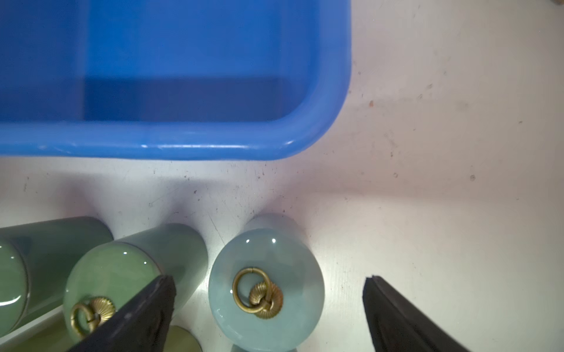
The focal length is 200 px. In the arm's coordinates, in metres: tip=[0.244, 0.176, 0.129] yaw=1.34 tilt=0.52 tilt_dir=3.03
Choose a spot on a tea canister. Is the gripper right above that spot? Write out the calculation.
Tea canister: pixel (290, 274)
Going straight down, the gripper lands at: (278, 261)
Offset right in the image: about 0.008 m
Offset up in the image: about -0.007 m
Image right, in the arm's axes = (cos(yaw), sin(yaw)) = (cos(1.34), sin(1.34)) = (0.229, 0.973)
Image up, in the arm's axes = (-sin(yaw), cos(yaw)) = (-0.973, 0.229)
Move = offset right * image right + offset up * image up = 0.008 * (0.229, 0.973) + (-0.007) * (-0.973, 0.229) = (0.009, 0.006) m
Goal = tip + move = (0.244, 0.176) + (0.009, 0.006) = (0.253, 0.182) m
Length of the move = sqrt(0.009^2 + 0.006^2) = 0.011 m
Lined up (within 0.02 m)? 0.011 < 0.02, so yes
